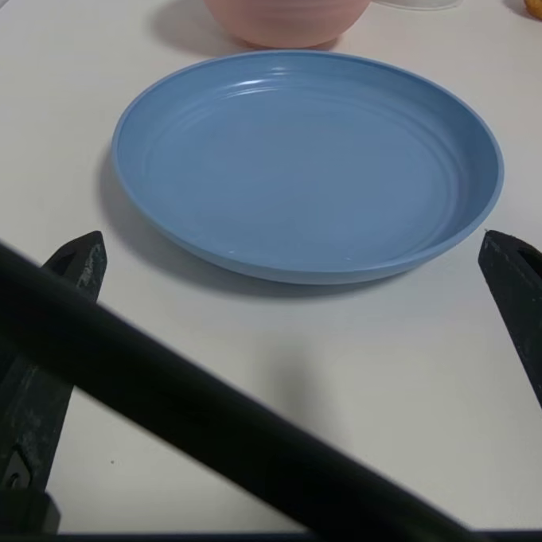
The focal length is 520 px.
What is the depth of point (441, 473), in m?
0.176
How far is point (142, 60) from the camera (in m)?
0.391
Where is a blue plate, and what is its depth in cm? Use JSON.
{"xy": [306, 162], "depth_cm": 29.4}
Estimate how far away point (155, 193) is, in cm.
26.9
